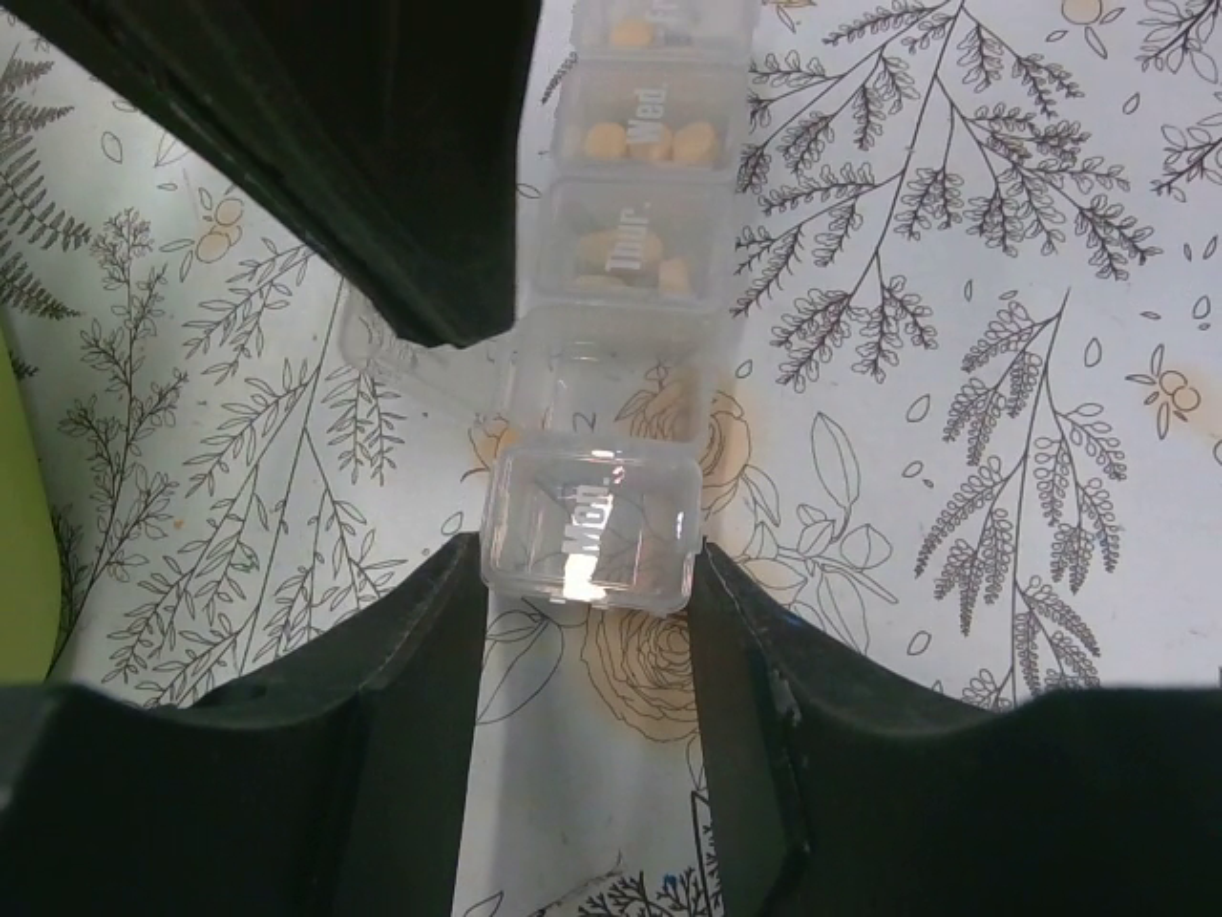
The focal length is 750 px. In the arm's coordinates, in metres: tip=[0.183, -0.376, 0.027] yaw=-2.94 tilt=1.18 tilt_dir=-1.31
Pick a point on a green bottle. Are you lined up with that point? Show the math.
Green bottle: at (27, 535)
Where the gripper would land if lowered straight down: (589, 556)
Offset right in the picture: about -0.119 m
Offset up in the picture: about 0.004 m
Picture right, in the arm's axes = (cos(yaw), sin(yaw)) = (cos(-2.94), sin(-2.94)) = (-0.980, -0.200)
Picture up, in the arm's axes = (-sin(yaw), cos(yaw)) = (0.200, -0.980)
Move = offset right * picture right + offset up * picture up = -0.119 * (-0.980, -0.200) + 0.004 * (0.200, -0.980) = (0.117, 0.020) m
Goal = tip + move = (0.183, -0.376) + (0.117, 0.020) = (0.300, -0.356) m
Distance to move = sqrt(0.117^2 + 0.020^2) = 0.119 m
Lined up (within 0.02 m)? 0.119 >= 0.02, so no
